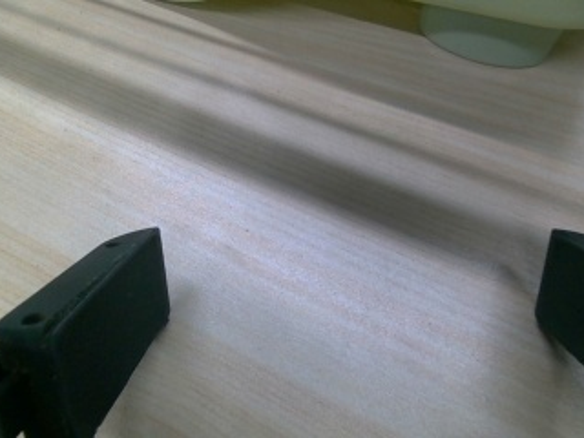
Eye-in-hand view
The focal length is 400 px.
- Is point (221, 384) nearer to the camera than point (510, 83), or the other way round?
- Point (221, 384)
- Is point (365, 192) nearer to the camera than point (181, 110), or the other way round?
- Point (365, 192)
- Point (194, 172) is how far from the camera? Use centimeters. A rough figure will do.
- 15 cm
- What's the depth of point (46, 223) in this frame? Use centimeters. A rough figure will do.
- 14 cm
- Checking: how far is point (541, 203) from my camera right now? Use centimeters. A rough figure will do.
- 14 cm
